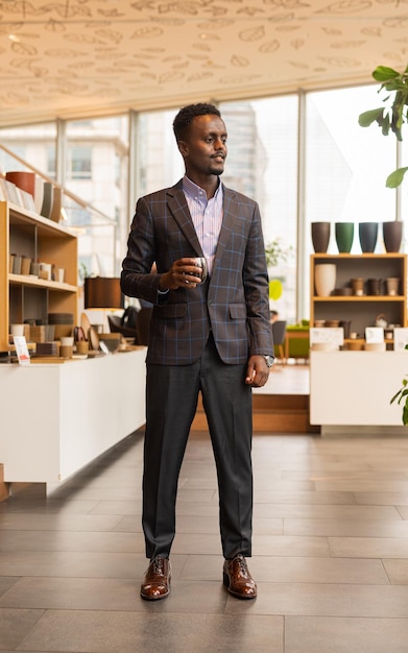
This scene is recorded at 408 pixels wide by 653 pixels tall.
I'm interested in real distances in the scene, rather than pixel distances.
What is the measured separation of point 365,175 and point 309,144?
3.55 feet

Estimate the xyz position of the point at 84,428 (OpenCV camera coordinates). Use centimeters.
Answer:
(-65, 55, 455)

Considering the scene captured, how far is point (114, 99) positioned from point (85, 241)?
2.38 m

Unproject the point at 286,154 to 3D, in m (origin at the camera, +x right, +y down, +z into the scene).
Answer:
(1.33, -2.78, 13.61)

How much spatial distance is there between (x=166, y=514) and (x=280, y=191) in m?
11.4

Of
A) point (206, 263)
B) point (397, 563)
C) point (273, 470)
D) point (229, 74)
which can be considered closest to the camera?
point (206, 263)

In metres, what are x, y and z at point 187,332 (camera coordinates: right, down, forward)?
(-0.05, 0.02, 2.56)

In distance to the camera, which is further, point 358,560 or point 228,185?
point 228,185

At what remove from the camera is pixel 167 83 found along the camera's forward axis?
13031 millimetres

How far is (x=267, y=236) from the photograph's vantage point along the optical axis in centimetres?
1355

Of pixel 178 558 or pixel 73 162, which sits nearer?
pixel 178 558

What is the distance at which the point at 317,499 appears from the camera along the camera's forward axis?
414cm

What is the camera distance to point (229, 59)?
11859mm

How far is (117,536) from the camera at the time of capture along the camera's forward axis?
3400 millimetres

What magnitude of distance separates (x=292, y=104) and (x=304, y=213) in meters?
1.80

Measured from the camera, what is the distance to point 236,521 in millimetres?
2639

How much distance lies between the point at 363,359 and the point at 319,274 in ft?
2.57

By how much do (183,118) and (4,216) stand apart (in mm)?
2127

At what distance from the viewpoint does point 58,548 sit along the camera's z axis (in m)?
3.23

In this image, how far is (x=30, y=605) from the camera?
99.8 inches

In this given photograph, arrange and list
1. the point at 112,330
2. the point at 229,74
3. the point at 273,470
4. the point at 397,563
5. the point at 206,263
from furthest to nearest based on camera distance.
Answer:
the point at 229,74 > the point at 112,330 > the point at 273,470 > the point at 397,563 > the point at 206,263

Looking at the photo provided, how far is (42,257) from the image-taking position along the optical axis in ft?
19.9

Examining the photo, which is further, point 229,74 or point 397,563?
point 229,74
